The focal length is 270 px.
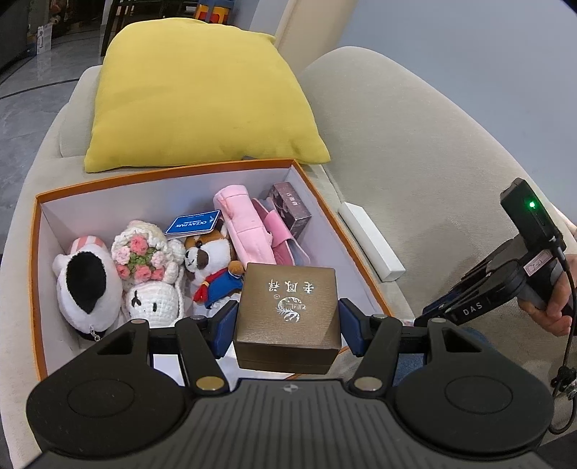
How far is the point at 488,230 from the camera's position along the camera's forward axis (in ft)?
1.032

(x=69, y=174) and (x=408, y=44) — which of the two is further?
(x=408, y=44)

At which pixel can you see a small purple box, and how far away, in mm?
(290, 209), 297 mm

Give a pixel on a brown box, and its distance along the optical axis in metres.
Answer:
[288,318], 0.125 metres

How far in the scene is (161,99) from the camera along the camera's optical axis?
0.344m

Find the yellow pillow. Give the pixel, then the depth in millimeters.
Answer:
(202, 97), 370 millimeters

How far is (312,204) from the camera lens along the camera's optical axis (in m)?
0.299

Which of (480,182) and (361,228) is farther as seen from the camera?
(361,228)

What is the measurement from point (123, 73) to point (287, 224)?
36.4cm

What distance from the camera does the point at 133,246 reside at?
22.0cm

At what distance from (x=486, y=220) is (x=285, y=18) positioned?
1.572 meters

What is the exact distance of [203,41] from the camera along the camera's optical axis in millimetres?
378

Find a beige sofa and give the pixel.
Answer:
[414,144]

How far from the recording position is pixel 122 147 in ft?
1.104

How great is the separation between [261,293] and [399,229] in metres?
0.355

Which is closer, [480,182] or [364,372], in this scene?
[364,372]

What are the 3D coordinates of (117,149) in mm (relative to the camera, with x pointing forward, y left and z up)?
(335, 259, 134)

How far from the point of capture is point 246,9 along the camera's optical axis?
4.122 feet

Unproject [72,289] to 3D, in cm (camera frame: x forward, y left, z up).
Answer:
(16.3, 17.3, -4.1)

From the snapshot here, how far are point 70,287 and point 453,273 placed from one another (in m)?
0.458

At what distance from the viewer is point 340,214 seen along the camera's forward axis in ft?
1.520

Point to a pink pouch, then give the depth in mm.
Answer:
(241, 224), 271 mm

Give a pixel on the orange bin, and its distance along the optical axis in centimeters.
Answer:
(317, 223), 29.7 centimeters
